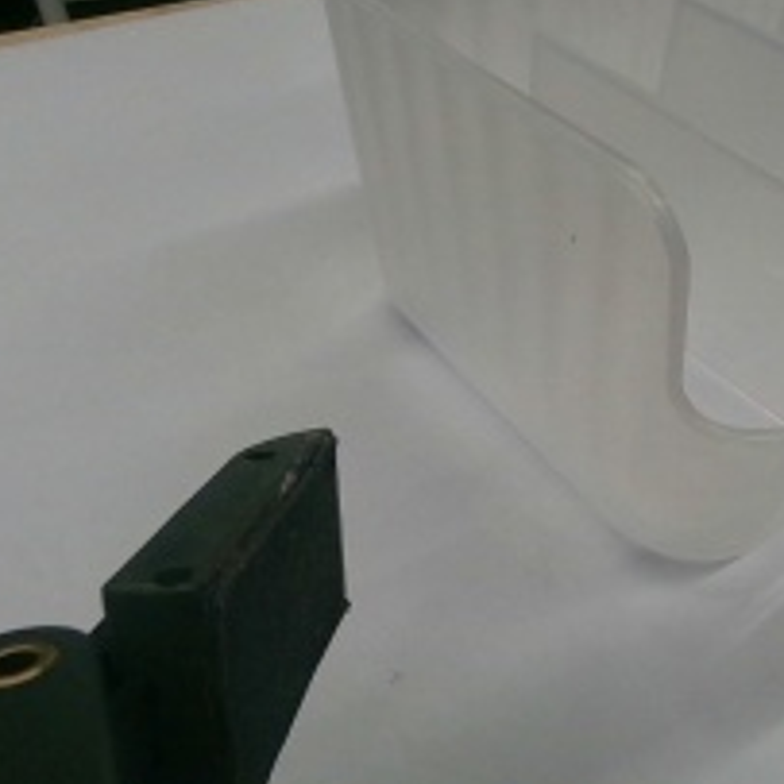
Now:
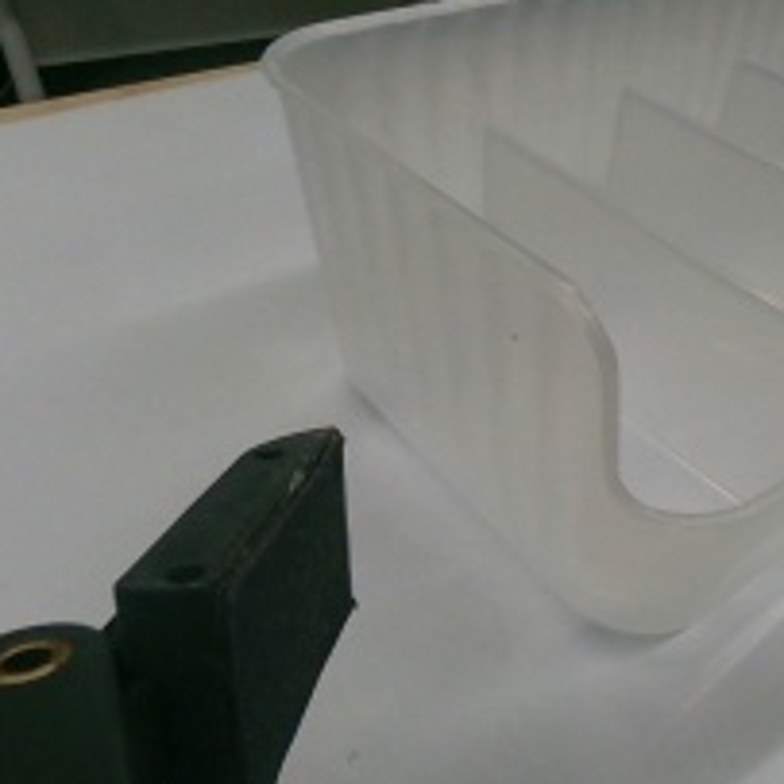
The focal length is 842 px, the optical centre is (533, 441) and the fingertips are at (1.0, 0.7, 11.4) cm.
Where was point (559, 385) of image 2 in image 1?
[621, 289]
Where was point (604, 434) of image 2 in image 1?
[669, 341]
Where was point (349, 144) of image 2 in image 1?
[396, 32]
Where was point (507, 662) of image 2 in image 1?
[552, 592]
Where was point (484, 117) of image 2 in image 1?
[533, 22]
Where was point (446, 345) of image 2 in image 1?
[495, 254]
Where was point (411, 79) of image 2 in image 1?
out of view
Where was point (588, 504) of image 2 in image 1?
[646, 420]
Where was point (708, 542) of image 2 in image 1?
[773, 461]
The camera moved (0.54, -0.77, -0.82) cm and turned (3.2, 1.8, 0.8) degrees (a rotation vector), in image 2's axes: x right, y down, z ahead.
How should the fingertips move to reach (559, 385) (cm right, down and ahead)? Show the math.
Match in image 1: (621, 289)
Lens distortion: small
Corrected for the turn = (621, 289) rotated by (-3.2, -1.8, -0.8) degrees = (592, 336)
Parallax in y = 336 - 385 = -49 px
Pixels from centre = 336 - 441 = -105 px
Depth = (focal length * move down - pixels from centre * move ahead) / parallax = (842 * (-0.77) - (-105) * (-0.82)) / (-49) = (-648.34 - 86.1) / (-49) = -734.44 / (-49) = 15.0 cm
Right of the camera = (x - centre x) * depth / focal length = (559 - 533) * 15.0 / 842 = 0.5 cm
Down from the camera = (y - centre y) * depth / focal length = (385 - 441) * 15.0 / 842 = -1.0 cm
From the fingertips = (right, down, depth) - fingertips = (0.5, -1.0, 15.0) - (1.0, 0.7, 11.4) = (-0.5, -1.7, 3.6) cm
If I closed now, would that point be between the fingertips? no
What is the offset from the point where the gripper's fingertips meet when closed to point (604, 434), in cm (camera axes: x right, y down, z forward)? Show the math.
Match in image 1: (669, 341)
Lens distortion: small
Corrected for the turn = (669, 341) rotated by (-3.2, -1.8, -0.8) degrees = (640, 387)
Parallax in y = 387 - 434 = -47 px
Pixels from centre = 387 - 441 = -54 px
Depth = (focal length * move down - pixels from centre * move ahead) / parallax = (842 * (-0.77) - (-54) * (-0.82)) / (-47) = (-648.34 - 44.28) / (-47) = -692.62 / (-47) = 14.7 cm
Right of the camera = (x - centre x) * depth / focal length = (604 - 533) * 14.7 / 842 = 1.2 cm
Down from the camera = (y - centre y) * depth / focal length = (434 - 441) * 14.7 / 842 = -0.1 cm
From the fingertips = (right, down, depth) - fingertips = (1.2, -0.1, 14.7) - (1.0, 0.7, 11.4) = (0.2, -0.8, 3.3) cm
If I closed now, would that point be between the fingertips? no
